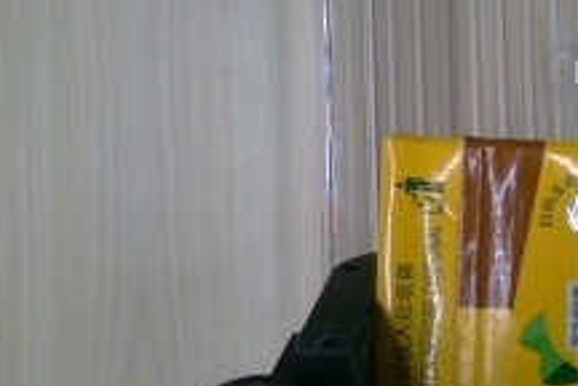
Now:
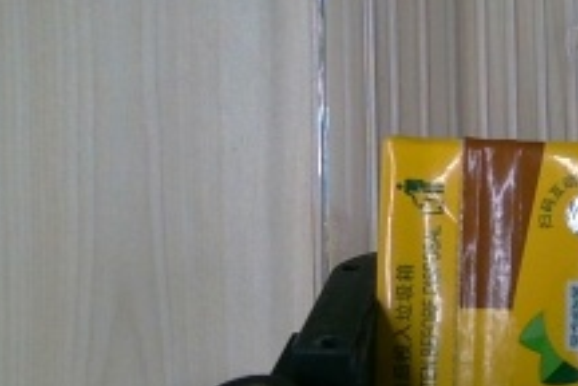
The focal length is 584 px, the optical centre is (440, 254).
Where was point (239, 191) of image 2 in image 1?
[250, 207]
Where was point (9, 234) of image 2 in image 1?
[35, 249]
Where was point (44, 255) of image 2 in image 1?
[67, 269]
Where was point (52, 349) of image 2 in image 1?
[75, 356]
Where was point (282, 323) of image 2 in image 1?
[289, 328]
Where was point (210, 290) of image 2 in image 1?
[222, 300]
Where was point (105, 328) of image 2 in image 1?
[125, 336]
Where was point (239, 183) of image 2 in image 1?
[249, 200]
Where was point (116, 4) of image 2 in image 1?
[134, 35]
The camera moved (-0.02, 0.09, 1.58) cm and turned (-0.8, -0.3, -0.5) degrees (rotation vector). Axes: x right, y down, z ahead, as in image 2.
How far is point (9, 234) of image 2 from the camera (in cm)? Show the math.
Same point in image 1: (35, 249)
Lens distortion: small
Without the rotation = (35, 249) rotated by (0.8, 0.3, 0.5) degrees = (40, 237)
Shift in x = 40 - 9 = 31 px
Pixels from centre = 40 - 440 = -400 px
Depth = (focal length · move right - pixels from centre · move ahead) / shift = (584 · (-0.02) - (-400) · 1.58) / 31 = (-11.68 - (-632)) / 31 = 620.32 / 31 = 20.0 cm
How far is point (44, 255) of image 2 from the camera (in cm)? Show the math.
Same point in image 1: (67, 269)
Lens distortion: small
Without the rotation = (67, 269) rotated by (0.8, 0.3, 0.5) degrees = (71, 258)
Shift in x = 71 - 44 = 27 px
Pixels from centre = 71 - 440 = -369 px
Depth = (focal length · move right - pixels from centre · move ahead) / shift = (584 · (-0.02) - (-369) · 1.58) / 27 = (-11.68 - (-583.02)) / 27 = 571.34 / 27 = 21.2 cm
